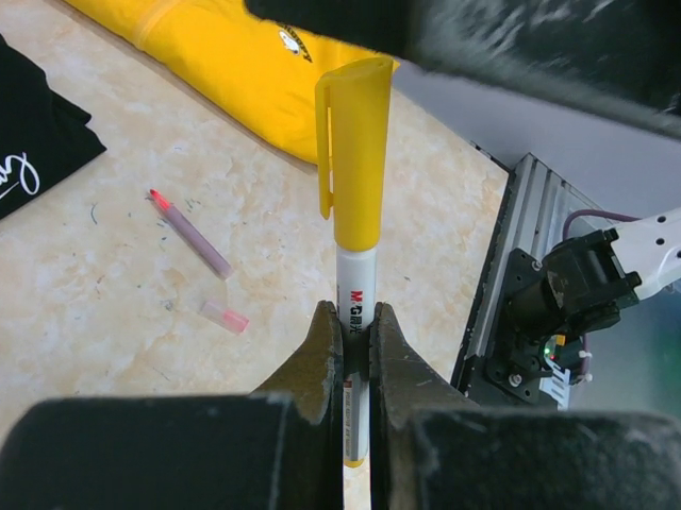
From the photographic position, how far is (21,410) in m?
0.31

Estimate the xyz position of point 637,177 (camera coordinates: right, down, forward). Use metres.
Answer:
(0.453, -0.117, 0.675)

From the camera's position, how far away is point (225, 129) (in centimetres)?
49.6

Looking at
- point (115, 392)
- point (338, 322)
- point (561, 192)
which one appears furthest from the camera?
point (561, 192)

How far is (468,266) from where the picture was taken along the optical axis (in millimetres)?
554

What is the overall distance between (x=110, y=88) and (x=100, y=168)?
0.10m

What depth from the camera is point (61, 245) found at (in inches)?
14.59

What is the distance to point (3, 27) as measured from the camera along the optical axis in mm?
442

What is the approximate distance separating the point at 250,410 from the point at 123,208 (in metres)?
0.42

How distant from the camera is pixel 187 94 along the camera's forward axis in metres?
0.50

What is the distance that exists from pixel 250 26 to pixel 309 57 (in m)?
0.08

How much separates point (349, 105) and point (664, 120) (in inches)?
2.29

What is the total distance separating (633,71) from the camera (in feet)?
0.24

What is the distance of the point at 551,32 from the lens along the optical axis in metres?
0.07

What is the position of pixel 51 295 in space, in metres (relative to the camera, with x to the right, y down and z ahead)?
(-0.216, 0.031, 0.351)

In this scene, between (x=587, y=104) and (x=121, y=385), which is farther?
(x=121, y=385)

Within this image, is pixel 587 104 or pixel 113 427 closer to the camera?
pixel 113 427
